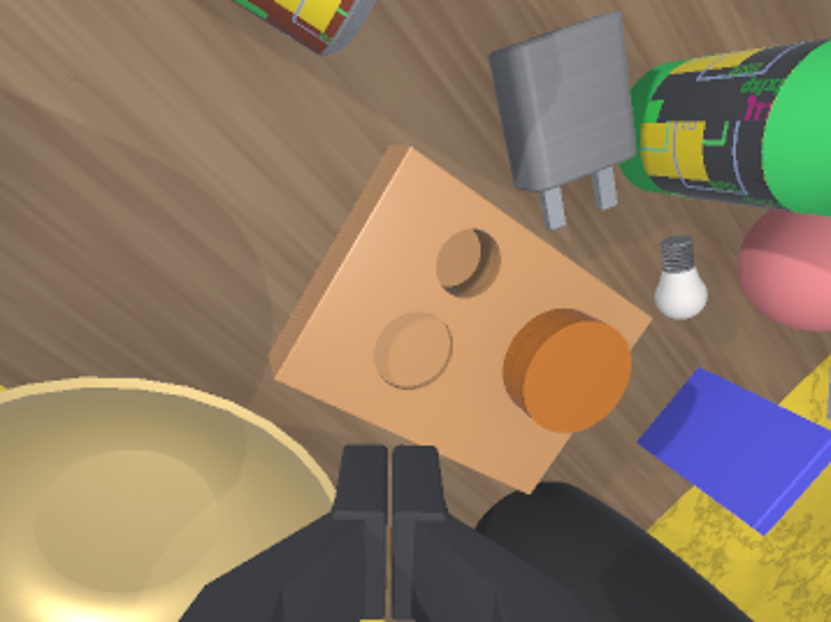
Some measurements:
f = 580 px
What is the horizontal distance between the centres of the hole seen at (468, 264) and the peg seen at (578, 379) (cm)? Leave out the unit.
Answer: 5.5
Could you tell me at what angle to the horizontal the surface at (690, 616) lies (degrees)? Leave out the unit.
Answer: 90
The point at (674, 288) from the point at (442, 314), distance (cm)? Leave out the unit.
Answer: 10.5
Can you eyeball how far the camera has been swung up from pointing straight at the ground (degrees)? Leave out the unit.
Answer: 25
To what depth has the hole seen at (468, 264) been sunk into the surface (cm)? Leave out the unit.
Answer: 1.7
